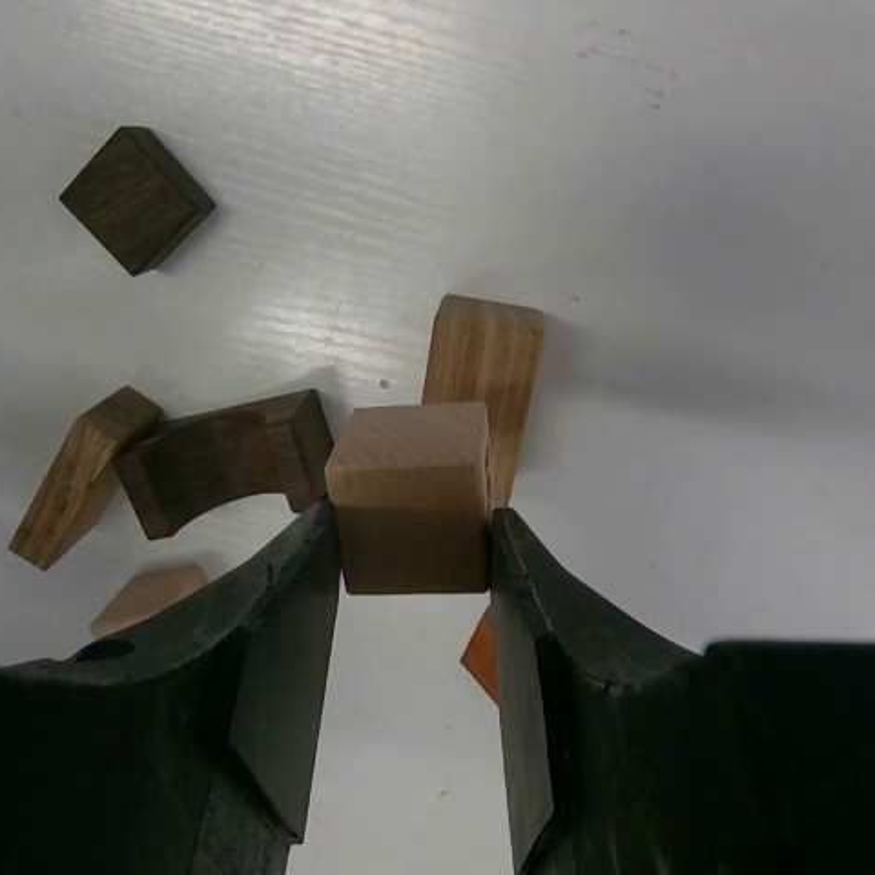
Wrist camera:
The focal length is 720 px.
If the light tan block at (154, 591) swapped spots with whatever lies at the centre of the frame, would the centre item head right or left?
Left.

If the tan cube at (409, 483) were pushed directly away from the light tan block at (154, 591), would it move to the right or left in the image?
Right.

